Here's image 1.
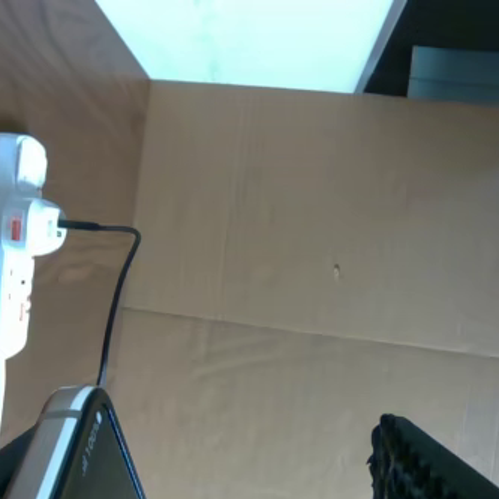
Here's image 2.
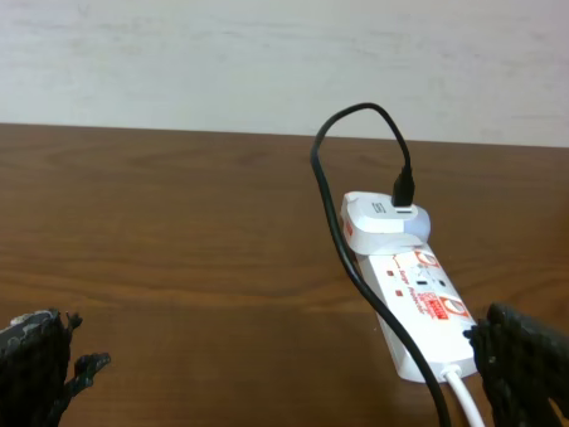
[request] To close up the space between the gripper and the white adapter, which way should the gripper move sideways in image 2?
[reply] Right
